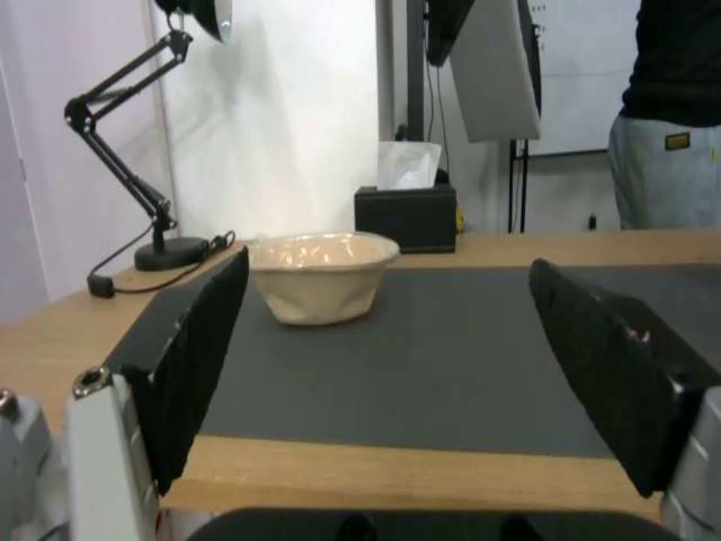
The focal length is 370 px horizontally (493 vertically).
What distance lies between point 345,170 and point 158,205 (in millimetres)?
410

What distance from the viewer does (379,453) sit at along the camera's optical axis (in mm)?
290

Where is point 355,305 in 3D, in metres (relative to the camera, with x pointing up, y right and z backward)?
(-0.030, -0.006, -0.461)

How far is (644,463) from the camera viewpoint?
82 mm

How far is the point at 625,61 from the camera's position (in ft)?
7.97

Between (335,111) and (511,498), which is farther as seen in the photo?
(335,111)

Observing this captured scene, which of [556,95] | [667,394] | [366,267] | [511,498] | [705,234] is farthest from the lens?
[556,95]

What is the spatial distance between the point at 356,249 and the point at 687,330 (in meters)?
0.40

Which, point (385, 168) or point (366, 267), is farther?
point (385, 168)

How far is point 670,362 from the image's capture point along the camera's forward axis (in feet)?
0.25

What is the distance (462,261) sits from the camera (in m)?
0.66

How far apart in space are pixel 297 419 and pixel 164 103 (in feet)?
2.70

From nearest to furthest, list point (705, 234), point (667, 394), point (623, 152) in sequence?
1. point (667, 394)
2. point (705, 234)
3. point (623, 152)

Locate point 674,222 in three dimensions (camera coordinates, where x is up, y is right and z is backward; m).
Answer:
(0.107, 0.876, -1.010)

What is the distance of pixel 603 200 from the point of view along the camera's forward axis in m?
2.70

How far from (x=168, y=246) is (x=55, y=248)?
0.46 metres

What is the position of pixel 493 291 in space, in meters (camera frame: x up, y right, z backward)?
(-0.020, 0.194, -0.535)

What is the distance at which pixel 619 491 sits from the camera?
248 millimetres

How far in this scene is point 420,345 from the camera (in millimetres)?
422

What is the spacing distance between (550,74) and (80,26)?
2650 millimetres

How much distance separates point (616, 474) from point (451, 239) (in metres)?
0.48

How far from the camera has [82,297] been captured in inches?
24.29
